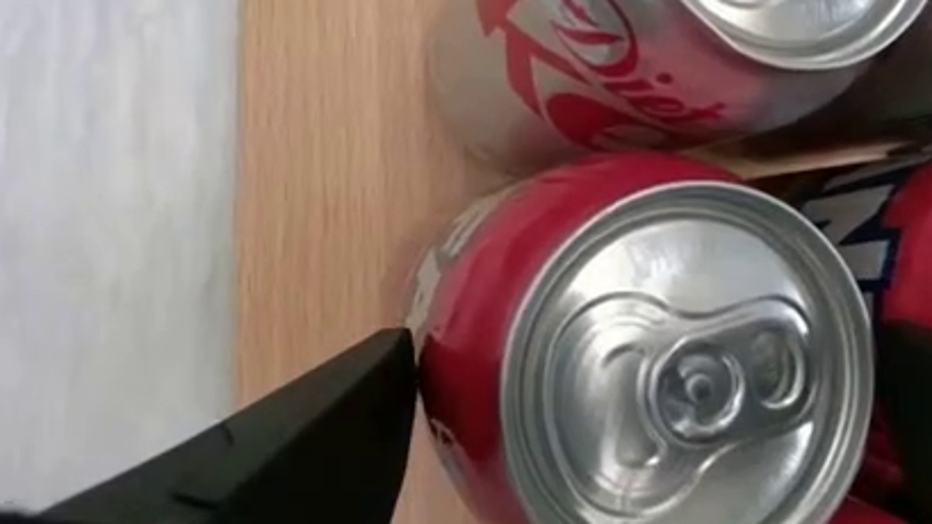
The straight-line distance between the gripper tips and the board at pixel (326, 108) is 13.6 centimetres.
Measured left/right from the fingertips, the red can at pixel (682, 404) sits 0.2 centimetres right.
